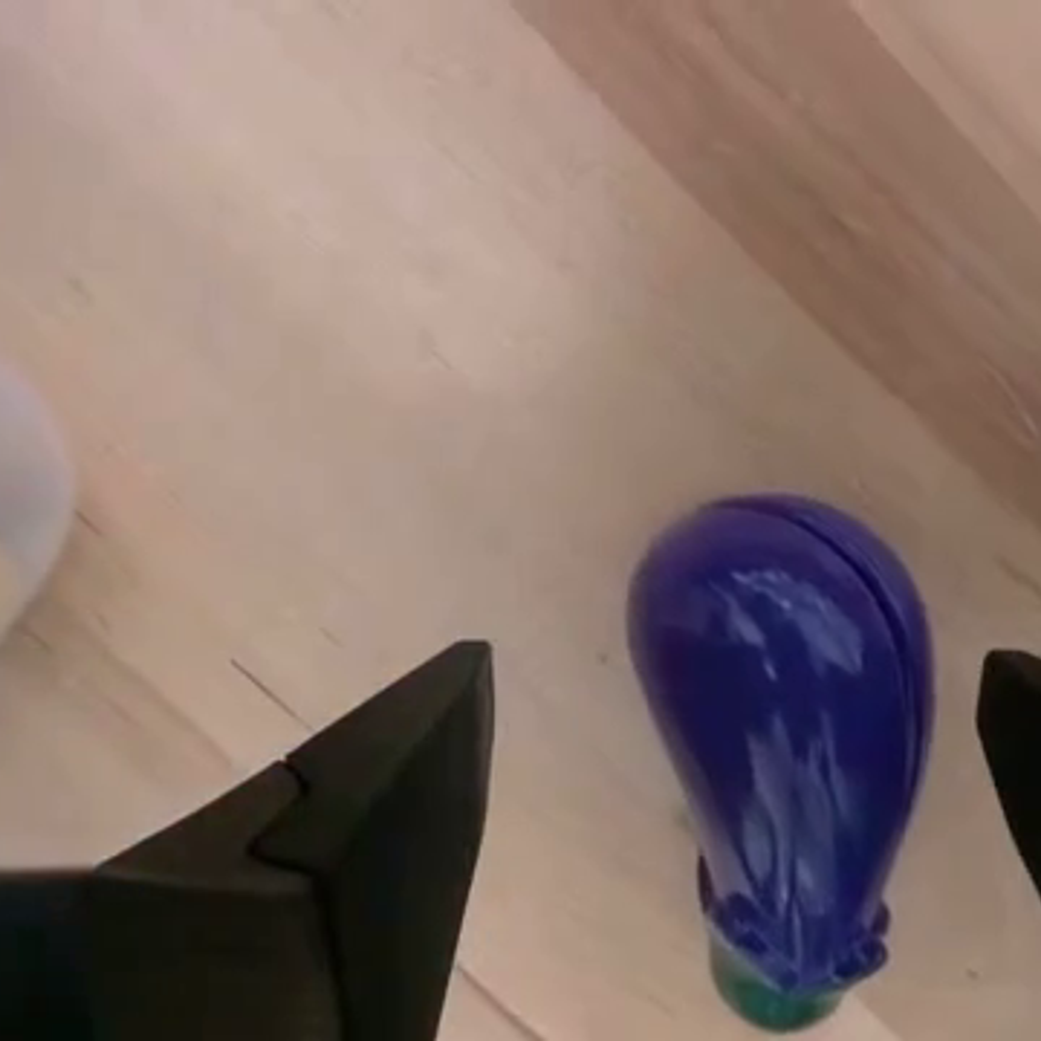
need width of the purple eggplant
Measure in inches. 1.2in, roughly.
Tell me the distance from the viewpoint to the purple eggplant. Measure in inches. I'd say 4.2in.
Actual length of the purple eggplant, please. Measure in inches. Best guess, 2.5in.
